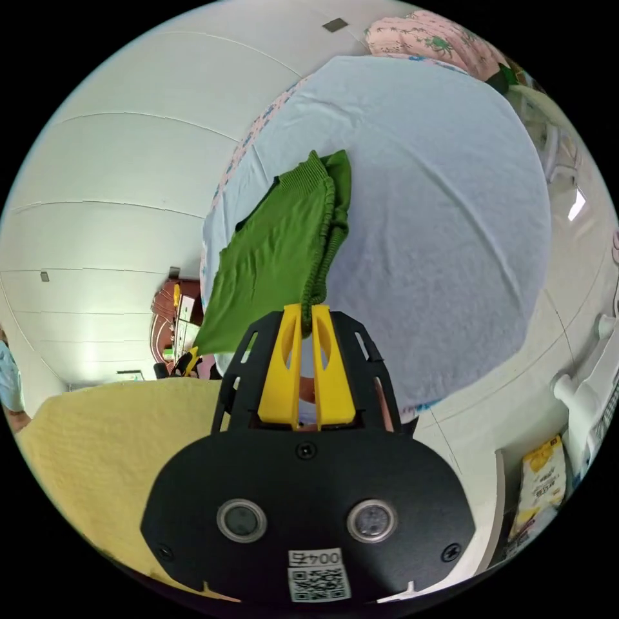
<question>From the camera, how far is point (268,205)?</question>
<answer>418 millimetres</answer>
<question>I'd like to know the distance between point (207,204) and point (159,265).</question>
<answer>694 millimetres</answer>
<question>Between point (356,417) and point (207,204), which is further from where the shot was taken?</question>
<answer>point (207,204)</answer>
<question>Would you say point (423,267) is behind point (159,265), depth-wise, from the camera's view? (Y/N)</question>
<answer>N</answer>
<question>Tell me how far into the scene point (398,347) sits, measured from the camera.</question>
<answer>233 millimetres</answer>
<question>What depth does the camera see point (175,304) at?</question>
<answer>1459 millimetres</answer>
